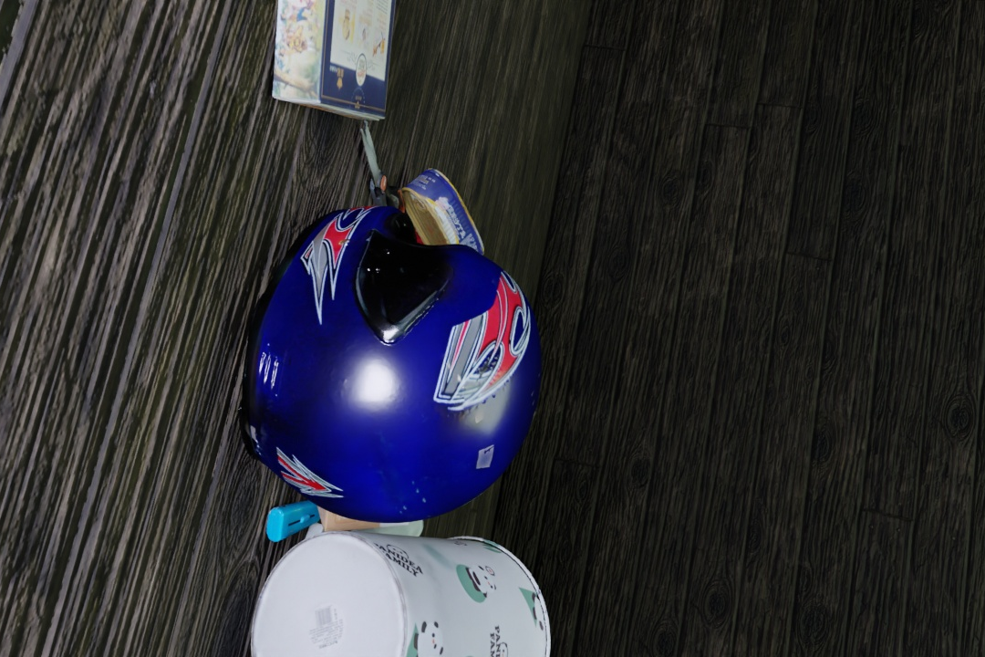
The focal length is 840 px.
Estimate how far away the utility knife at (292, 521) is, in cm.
89.4
